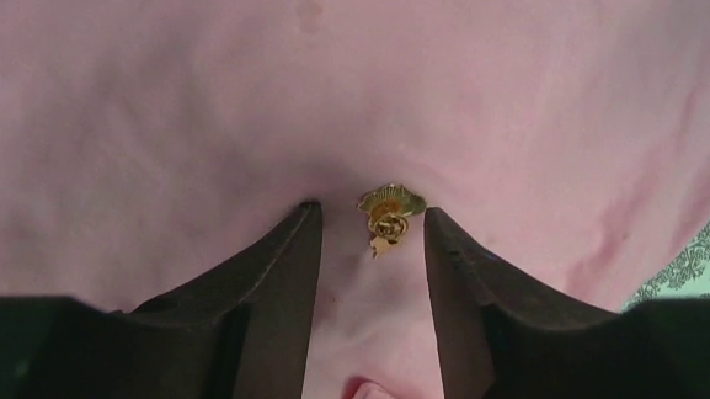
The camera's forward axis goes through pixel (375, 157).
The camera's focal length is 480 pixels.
### Could you work out the 3D offset from the gripper's fingertips to the small gold brooch? Three numbers please, in centimetres, along the camera axes: x right, y down, z forward.
(0.7, -0.4, 0.4)

